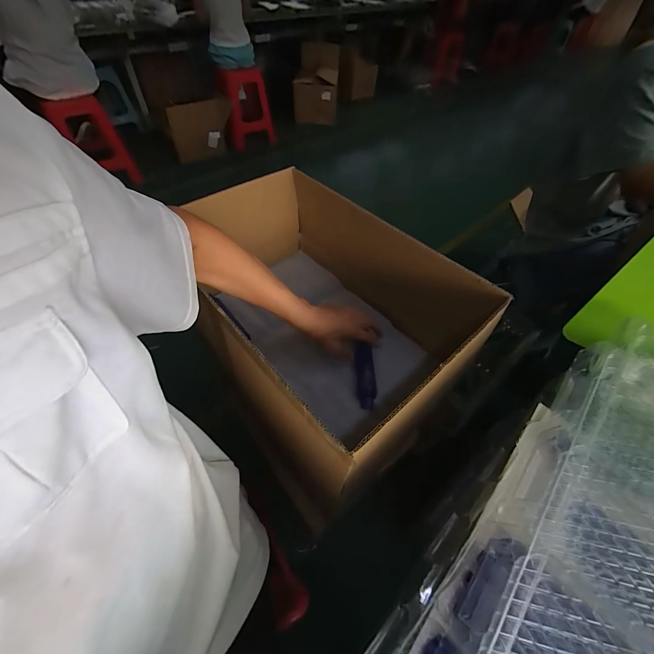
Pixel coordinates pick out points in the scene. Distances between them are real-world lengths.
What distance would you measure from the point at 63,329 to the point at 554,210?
1.189 meters

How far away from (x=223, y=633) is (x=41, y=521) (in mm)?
245

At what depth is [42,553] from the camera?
211 mm

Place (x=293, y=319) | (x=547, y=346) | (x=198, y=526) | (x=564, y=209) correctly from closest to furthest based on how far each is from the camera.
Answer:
(x=198, y=526) → (x=293, y=319) → (x=547, y=346) → (x=564, y=209)

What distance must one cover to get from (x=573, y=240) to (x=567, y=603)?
98.6 cm

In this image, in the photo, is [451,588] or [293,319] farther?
[293,319]

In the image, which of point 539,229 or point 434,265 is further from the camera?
point 539,229

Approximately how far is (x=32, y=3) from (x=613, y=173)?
230.5 centimetres

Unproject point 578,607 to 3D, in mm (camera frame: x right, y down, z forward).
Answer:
(186, 207, 226)

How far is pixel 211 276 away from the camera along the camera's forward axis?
0.452 metres

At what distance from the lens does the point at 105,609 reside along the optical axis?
24.6 centimetres

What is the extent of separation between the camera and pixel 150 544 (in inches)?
11.12

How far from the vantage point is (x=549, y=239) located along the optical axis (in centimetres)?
97.7

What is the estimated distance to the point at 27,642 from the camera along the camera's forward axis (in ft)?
0.676

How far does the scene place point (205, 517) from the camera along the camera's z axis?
0.331 metres

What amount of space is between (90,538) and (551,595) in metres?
0.357

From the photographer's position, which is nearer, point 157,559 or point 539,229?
point 157,559

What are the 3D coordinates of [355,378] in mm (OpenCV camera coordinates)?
(58, 105, 622)

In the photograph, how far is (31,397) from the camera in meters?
0.172

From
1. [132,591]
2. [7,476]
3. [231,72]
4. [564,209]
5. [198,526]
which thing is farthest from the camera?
[231,72]

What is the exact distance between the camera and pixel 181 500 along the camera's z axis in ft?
1.021

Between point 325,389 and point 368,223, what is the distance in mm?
342

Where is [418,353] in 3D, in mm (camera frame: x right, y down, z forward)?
(204, 58, 679)
